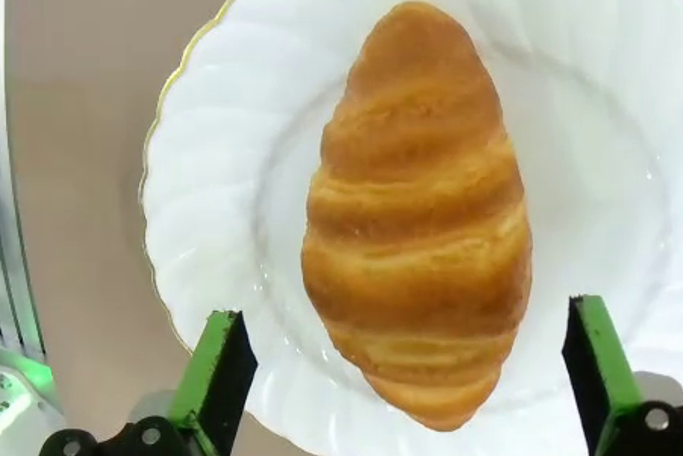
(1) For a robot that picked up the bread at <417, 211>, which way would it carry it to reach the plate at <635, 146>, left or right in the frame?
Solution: Right
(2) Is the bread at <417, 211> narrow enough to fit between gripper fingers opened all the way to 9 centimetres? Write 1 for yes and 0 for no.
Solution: 1
